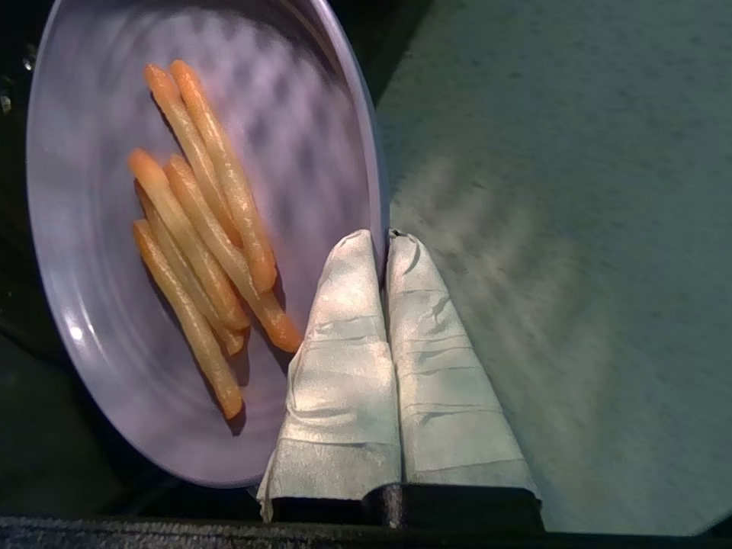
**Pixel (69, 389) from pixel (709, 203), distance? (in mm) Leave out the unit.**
354

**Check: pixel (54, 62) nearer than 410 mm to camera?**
Yep

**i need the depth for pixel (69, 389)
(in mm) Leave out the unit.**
294

